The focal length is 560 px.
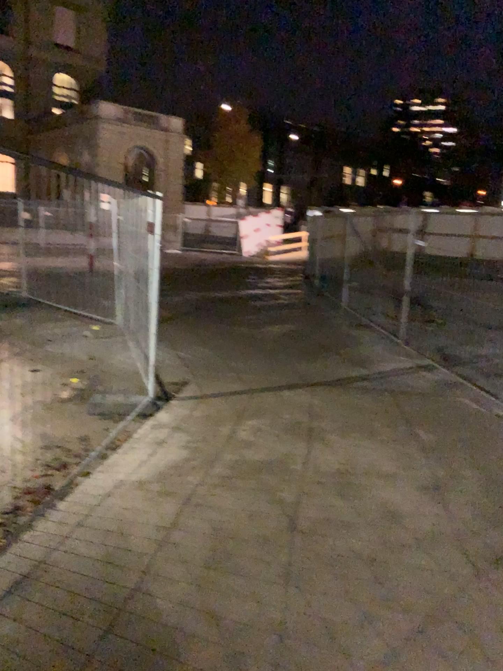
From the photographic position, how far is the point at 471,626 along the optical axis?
2.15 metres

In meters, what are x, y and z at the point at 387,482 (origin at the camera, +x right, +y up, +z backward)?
(0.85, -0.95, -3.46)

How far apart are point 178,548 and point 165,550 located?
64mm

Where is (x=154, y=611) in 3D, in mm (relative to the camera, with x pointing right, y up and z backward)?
(-356, -1049, -2074)

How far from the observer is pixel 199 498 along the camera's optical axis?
305 cm

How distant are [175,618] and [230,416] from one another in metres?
2.58

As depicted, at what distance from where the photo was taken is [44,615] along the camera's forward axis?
1992mm

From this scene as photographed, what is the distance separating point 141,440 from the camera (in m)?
3.90

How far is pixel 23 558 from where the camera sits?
234cm

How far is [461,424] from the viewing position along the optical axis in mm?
4816

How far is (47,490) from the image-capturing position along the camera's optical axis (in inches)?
121

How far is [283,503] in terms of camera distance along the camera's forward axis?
3064 mm

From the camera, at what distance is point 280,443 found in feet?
13.3

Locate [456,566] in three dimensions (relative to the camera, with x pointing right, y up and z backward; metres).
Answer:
(0.94, -1.09, -2.56)

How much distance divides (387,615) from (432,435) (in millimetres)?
2481

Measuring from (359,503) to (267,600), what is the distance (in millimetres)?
1075
